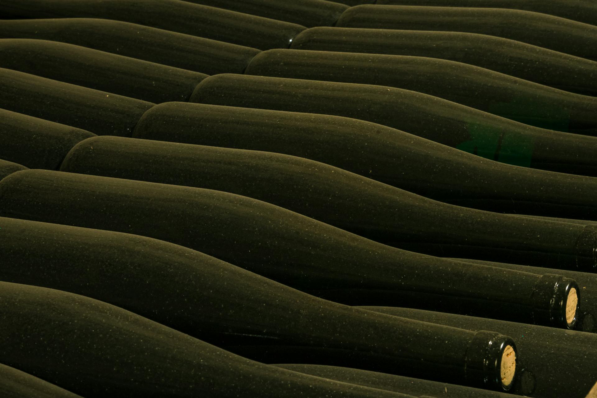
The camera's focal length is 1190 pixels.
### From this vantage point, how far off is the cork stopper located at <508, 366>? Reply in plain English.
Roughly 21.9 in.

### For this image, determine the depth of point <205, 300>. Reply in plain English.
23.6 in, roughly.

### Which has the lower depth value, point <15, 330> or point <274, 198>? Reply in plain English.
Looks like point <15, 330>.

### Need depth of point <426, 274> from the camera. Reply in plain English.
I'd estimate 24.6 in.

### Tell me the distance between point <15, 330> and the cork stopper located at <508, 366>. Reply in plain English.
It's about 9.3 in.

